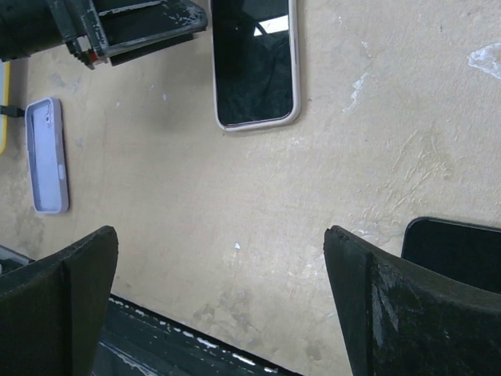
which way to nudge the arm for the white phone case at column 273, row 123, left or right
right
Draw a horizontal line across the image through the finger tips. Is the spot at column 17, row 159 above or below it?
above
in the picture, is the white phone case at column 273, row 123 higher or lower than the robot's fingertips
higher
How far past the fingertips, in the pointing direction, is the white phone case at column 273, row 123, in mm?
about 134 mm
